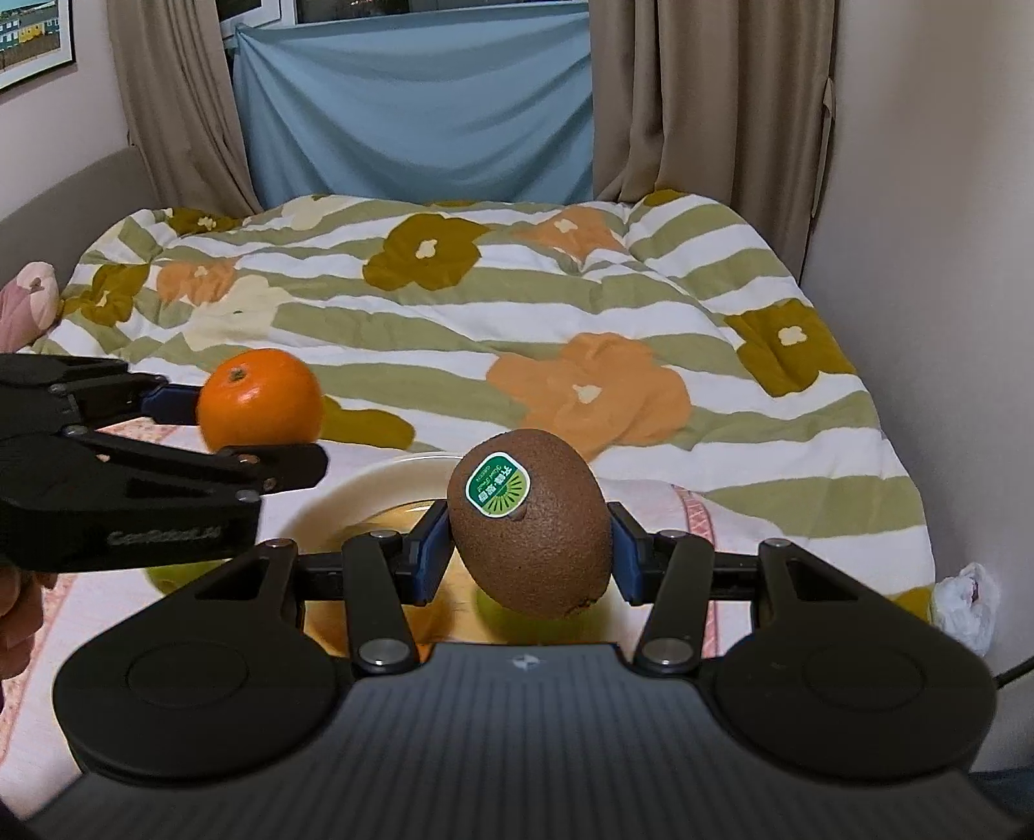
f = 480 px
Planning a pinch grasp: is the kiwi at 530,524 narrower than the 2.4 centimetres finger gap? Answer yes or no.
no
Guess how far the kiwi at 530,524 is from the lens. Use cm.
11.8 centimetres
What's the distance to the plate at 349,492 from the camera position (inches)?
11.3 inches
